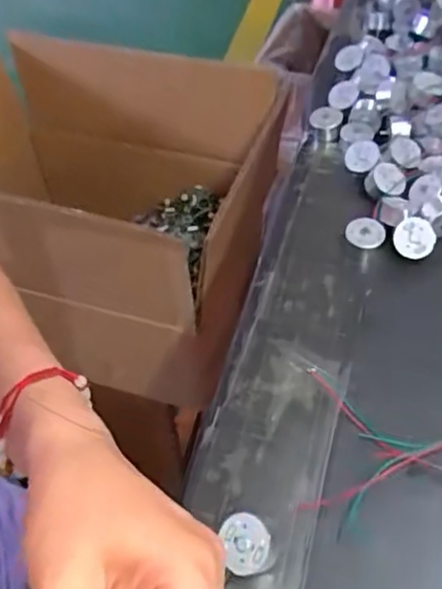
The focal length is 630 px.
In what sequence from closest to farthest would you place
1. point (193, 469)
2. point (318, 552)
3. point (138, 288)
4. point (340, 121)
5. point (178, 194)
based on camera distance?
1. point (318, 552)
2. point (193, 469)
3. point (340, 121)
4. point (138, 288)
5. point (178, 194)

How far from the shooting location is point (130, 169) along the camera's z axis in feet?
2.878

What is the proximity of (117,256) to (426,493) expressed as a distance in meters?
0.375

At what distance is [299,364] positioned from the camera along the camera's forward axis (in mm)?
340

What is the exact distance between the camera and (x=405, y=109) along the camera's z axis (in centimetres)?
43.6

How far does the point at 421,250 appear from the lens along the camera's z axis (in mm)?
373

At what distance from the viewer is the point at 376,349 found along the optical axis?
34.2cm

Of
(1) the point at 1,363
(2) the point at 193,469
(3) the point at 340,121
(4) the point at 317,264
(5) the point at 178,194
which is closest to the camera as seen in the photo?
(2) the point at 193,469

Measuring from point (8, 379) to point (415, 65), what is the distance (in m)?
0.367

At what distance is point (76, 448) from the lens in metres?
0.253

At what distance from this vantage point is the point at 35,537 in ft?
0.751

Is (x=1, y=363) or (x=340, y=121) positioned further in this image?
(x=340, y=121)

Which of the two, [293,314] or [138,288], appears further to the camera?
[138,288]

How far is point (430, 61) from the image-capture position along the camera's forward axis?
46.8 centimetres

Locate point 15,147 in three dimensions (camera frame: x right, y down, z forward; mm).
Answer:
(-281, -202, 876)

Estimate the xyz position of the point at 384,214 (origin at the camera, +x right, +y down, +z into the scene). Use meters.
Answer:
(0.102, -0.050, 0.390)

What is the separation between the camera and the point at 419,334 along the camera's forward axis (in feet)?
1.133

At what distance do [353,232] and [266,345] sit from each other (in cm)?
9.4

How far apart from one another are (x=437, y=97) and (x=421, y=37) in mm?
99

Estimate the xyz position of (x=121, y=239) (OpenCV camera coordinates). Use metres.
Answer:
(-0.088, -0.049, 0.567)

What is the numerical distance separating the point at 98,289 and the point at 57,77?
1.134 feet

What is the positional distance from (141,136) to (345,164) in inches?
18.76

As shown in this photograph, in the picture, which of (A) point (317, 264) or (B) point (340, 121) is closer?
(A) point (317, 264)
